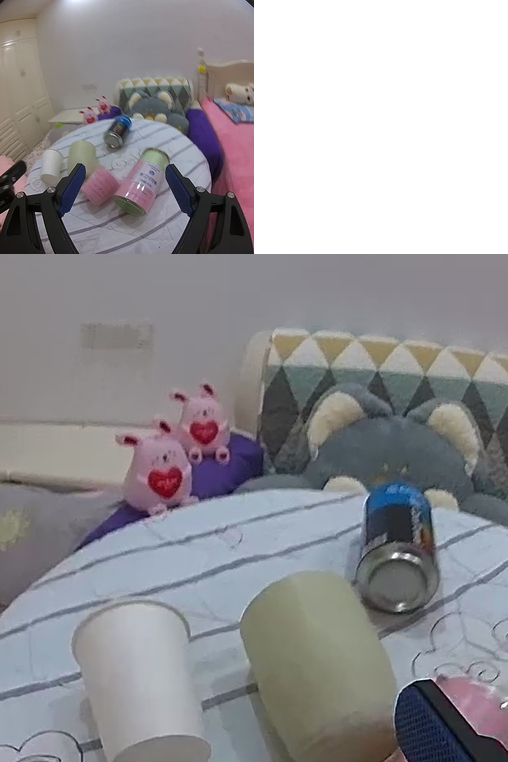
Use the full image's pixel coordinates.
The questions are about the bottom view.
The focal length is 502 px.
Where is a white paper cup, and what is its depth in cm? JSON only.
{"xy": [142, 693], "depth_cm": 24.7}
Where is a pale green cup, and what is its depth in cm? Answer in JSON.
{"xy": [315, 685], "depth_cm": 24.2}
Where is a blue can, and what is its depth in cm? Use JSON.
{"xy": [396, 547], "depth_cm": 34.8}
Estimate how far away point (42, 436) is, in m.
1.59
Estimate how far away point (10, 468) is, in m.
1.35
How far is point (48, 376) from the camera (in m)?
1.62
